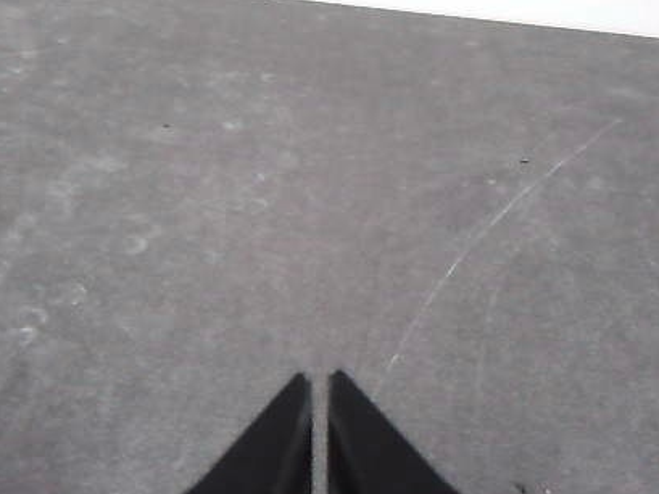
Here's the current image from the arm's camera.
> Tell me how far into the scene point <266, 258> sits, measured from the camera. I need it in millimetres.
I'd say 345 millimetres.
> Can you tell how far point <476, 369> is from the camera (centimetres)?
Point <476, 369> sits about 30.2 centimetres away.
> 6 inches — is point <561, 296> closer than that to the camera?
no
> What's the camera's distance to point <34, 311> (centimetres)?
The camera is 29.6 centimetres from point <34, 311>.
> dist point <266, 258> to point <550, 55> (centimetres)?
Somewhere around 39.6 centimetres.
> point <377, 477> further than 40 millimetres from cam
yes
